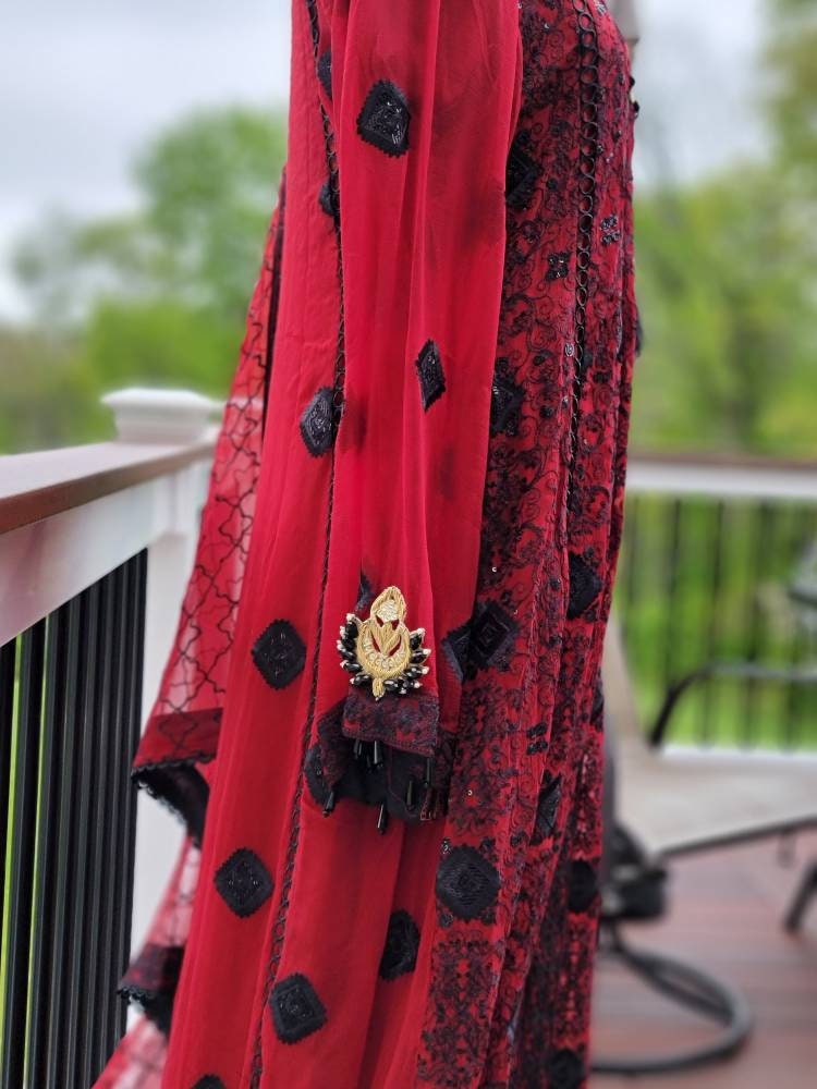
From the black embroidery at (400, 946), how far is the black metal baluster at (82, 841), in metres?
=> 0.29
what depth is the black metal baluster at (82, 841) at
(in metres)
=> 1.43
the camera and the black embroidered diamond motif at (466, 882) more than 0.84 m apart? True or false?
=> True.
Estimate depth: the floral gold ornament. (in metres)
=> 1.24
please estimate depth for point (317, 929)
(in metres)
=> 1.27
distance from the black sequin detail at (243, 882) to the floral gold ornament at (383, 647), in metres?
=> 0.23
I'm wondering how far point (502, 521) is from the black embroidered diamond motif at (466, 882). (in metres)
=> 0.27
